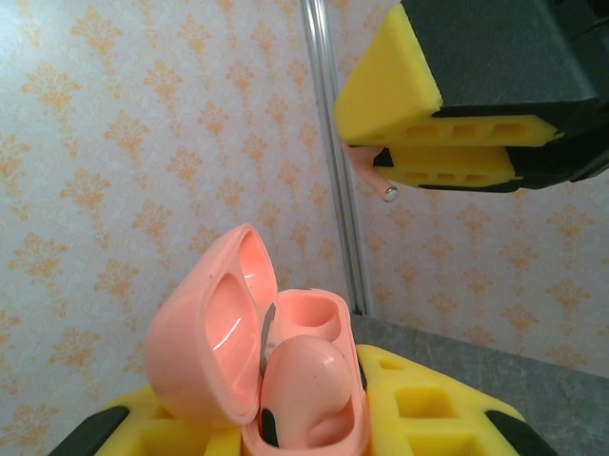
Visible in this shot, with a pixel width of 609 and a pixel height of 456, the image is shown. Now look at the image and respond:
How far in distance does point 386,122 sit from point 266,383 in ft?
0.259

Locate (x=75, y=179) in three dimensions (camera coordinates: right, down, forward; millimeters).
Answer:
(-275, -61, 455)

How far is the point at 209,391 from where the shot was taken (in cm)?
5.4

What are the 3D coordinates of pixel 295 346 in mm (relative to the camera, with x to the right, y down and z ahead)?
(-1, 20, 64)

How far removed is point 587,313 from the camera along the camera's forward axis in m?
0.594

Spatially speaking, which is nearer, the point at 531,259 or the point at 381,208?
the point at 531,259

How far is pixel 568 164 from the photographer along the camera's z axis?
131mm

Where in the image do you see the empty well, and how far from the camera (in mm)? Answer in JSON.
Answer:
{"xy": [322, 318], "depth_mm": 101}

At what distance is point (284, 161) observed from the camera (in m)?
0.714

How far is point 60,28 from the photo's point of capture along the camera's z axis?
0.434 metres

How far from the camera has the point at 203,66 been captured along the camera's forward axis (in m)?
0.573

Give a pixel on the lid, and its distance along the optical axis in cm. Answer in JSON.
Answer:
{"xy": [205, 332], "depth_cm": 5.6}

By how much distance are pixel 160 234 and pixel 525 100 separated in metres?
0.519

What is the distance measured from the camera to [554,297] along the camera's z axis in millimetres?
619

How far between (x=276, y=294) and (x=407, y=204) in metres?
0.686

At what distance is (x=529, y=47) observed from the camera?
0.091 m

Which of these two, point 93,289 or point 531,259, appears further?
point 531,259

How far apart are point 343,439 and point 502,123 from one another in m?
0.087

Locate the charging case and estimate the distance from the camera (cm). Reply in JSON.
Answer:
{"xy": [247, 351], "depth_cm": 7.1}

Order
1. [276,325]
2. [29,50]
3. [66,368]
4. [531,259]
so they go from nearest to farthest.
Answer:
[276,325] < [29,50] < [66,368] < [531,259]
